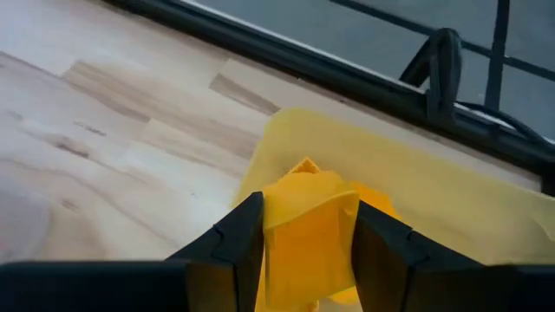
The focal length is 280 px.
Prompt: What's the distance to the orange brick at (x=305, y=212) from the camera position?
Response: 88 millimetres.

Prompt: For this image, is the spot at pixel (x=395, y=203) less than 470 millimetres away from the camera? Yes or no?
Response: Yes.

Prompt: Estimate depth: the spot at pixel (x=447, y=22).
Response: 1662 millimetres.

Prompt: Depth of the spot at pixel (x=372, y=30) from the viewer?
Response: 1559 millimetres.

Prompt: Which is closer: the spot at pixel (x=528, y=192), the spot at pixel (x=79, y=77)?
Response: The spot at pixel (x=528, y=192).

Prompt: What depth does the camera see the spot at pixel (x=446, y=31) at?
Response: 248 millimetres.

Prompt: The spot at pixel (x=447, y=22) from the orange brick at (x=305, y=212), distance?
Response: 2043 millimetres.

